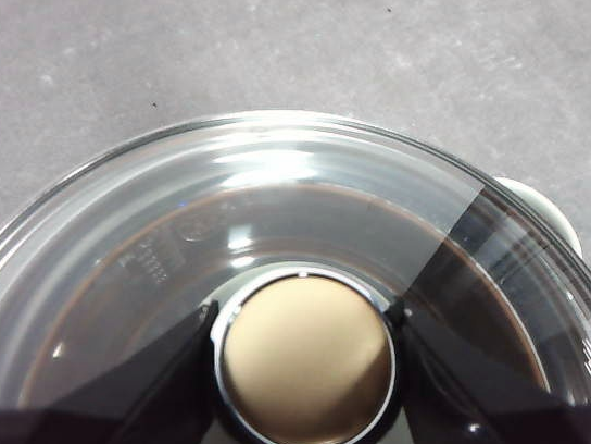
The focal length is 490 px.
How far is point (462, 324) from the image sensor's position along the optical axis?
0.549ft

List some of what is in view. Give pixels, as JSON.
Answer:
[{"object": "pot side handle", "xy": [541, 208]}]

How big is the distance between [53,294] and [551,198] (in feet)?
1.160

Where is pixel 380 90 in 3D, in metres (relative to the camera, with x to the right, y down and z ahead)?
(0.072, -0.111, 0.416)

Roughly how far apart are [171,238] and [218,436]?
0.251 ft

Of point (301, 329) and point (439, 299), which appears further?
point (439, 299)

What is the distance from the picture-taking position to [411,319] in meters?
0.114

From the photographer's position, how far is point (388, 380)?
108mm

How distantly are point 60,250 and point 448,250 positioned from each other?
129 millimetres

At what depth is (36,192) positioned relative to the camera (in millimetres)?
367

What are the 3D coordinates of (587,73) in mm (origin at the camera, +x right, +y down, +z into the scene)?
(257, -131, 431)

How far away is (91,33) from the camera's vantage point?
430mm

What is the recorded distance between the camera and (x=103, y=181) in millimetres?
166

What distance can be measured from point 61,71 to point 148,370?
391 mm

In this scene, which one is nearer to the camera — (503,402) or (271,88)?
(503,402)

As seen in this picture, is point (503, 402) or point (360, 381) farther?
point (360, 381)

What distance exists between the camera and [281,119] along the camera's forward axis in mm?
184

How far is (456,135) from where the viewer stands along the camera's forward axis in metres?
0.399
